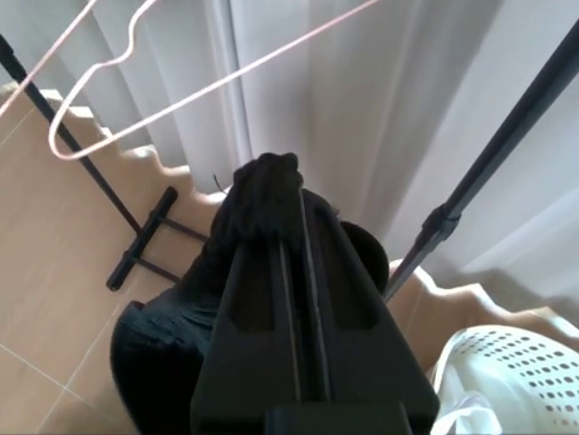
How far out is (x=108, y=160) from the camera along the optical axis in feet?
4.609

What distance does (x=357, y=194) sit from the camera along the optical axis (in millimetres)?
1024

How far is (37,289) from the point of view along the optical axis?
1227 mm

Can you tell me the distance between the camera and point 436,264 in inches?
46.38

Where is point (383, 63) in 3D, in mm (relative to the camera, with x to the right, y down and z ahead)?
(140, -232, 620)

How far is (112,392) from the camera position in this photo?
1120 mm

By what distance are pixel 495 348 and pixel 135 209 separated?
112.9cm

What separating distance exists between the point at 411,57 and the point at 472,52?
0.261 feet

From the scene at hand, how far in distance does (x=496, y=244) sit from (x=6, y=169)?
1612 mm

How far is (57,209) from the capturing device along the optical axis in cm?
133.5

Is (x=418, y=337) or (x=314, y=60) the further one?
(x=418, y=337)

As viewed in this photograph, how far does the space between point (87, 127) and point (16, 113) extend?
0.438 meters

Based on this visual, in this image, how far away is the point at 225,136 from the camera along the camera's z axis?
997mm

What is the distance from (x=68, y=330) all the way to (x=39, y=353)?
11.1 centimetres

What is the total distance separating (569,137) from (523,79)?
142mm

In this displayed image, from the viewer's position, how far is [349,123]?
2.606 feet

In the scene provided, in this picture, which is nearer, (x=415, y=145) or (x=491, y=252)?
(x=415, y=145)

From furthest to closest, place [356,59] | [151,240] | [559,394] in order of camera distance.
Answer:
1. [151,240]
2. [559,394]
3. [356,59]

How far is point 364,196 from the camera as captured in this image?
1.016 m

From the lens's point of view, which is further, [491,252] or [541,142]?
[491,252]

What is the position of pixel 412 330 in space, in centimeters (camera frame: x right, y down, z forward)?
(35.3, 32.6, 119.1)

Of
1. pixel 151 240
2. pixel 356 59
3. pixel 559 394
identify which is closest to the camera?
pixel 356 59

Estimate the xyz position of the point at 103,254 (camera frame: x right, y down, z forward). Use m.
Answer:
(-0.608, 0.121, 1.268)
